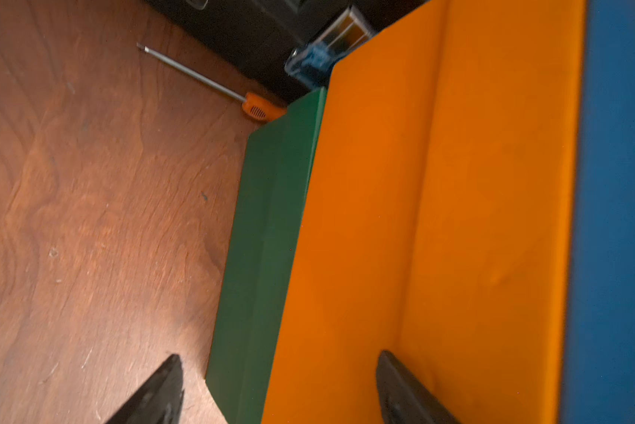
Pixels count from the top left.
In the wrist image, what vertical offset does the orange box near (413, 220) have from the end effector's pointing axis?
(A) up by 4.2 cm
(B) down by 4.2 cm
Answer:
(A)
In the wrist image, what vertical offset does the orange-handled screwdriver near (259, 110) have from the end effector's pointing axis?
(A) up by 6.2 cm
(B) down by 6.2 cm
Answer:
(A)
Relative to the hand, does the orange-handled screwdriver near (259, 110) fall on the left or right?
(A) right
(B) left
Answer:
(B)
Is the gripper currently to the right of the orange box near (413, 220), so that it must move left?
(A) Yes
(B) No
Answer:
(B)
